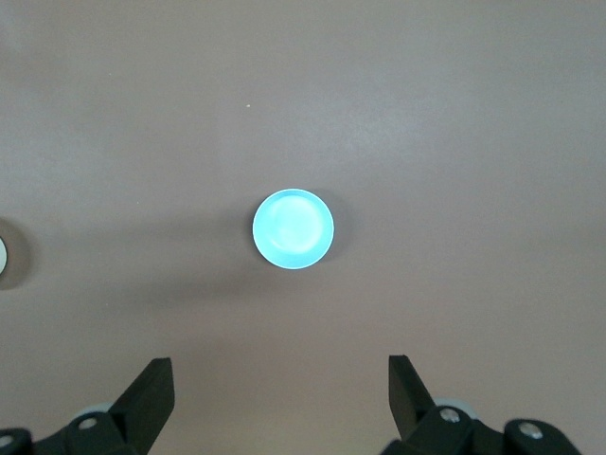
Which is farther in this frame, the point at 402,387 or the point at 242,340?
the point at 242,340

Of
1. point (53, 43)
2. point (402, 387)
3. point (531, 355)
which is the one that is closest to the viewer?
point (402, 387)

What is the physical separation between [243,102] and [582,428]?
81.4cm

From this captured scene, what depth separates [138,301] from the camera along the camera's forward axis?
23.85 inches

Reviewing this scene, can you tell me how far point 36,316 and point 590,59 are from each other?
3.185 feet

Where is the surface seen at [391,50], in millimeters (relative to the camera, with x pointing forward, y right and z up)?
(545, 129, 267)

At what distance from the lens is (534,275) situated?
0.606m

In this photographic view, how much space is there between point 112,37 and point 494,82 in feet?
1.900

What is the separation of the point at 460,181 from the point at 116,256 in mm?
566

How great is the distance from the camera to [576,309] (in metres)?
0.617

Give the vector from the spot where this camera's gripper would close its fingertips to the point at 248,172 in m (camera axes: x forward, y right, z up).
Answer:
(0.411, -0.078, 0.147)

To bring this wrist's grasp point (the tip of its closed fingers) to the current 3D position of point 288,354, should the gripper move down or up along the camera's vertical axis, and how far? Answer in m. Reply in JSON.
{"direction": "down", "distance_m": 0.155}

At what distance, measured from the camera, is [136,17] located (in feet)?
1.752

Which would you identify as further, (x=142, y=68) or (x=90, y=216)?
(x=90, y=216)

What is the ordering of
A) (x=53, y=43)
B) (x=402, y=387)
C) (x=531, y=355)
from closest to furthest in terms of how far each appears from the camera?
(x=402, y=387) < (x=53, y=43) < (x=531, y=355)

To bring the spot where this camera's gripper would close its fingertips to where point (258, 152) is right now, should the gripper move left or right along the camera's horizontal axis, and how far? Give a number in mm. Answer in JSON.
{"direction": "left", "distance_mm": 63}

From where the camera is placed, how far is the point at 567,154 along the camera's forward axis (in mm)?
573

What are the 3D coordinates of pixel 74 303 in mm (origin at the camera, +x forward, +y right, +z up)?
(604, -385, -124)

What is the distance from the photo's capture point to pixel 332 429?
647 millimetres

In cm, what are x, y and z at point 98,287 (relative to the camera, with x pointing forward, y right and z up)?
(60.1, -34.2, -9.7)

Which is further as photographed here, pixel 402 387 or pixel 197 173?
pixel 197 173

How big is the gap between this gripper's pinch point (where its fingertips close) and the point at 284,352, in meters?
0.483

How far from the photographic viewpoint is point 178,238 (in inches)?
23.21

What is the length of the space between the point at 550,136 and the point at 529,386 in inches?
16.86

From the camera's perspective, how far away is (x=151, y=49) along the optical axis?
1.777 feet

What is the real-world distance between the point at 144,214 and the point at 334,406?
45.7 centimetres

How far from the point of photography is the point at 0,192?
0.574 m
